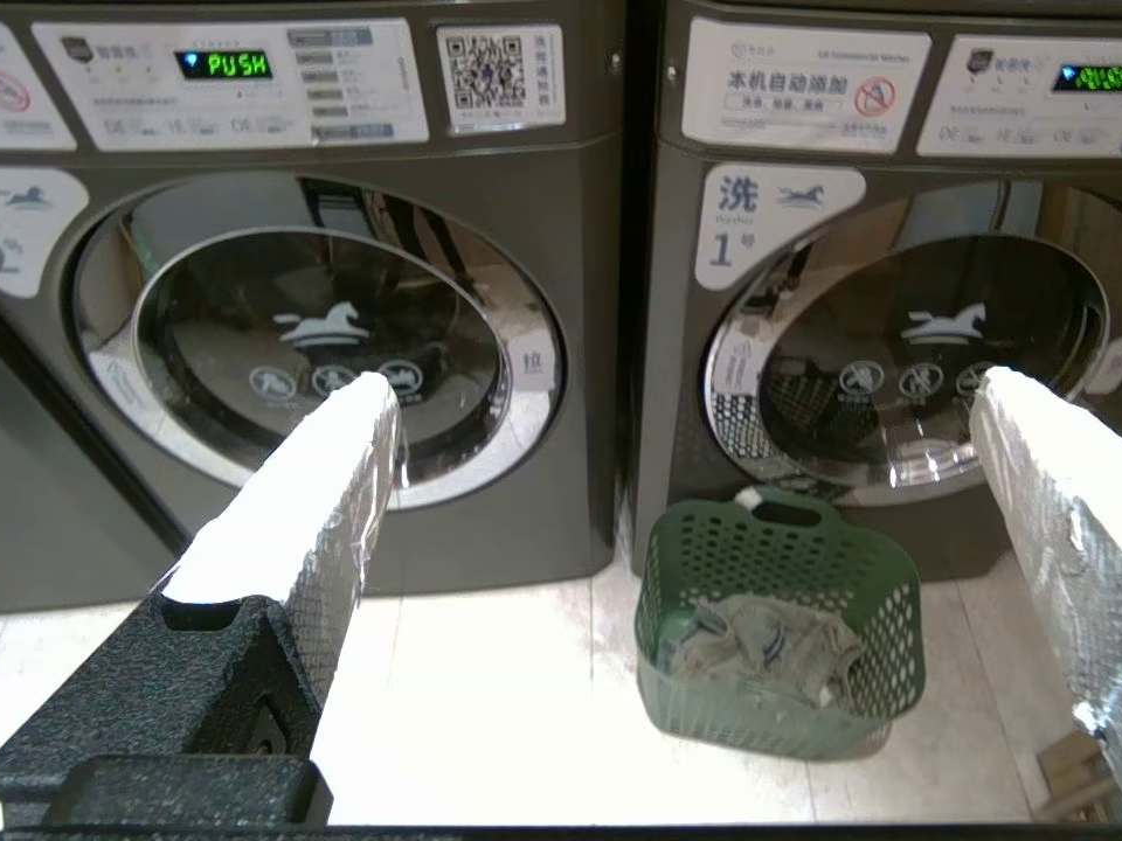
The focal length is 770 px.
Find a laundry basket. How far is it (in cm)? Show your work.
Pixel: (780, 549)
Opposite edges: (760, 751), (807, 499)
Apparent span = √((807 − 760)² + (751 − 499)²) = 256 px
Actual span ≈ 38.5 cm
Depth = focal length × actual span / apparent span = 770 × 38.5 / 256 = 115.8 cm
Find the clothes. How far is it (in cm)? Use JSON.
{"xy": [755, 650], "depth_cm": 120.3}
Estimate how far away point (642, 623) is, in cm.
109.6
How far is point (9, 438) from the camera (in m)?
0.973
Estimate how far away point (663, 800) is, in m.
1.144
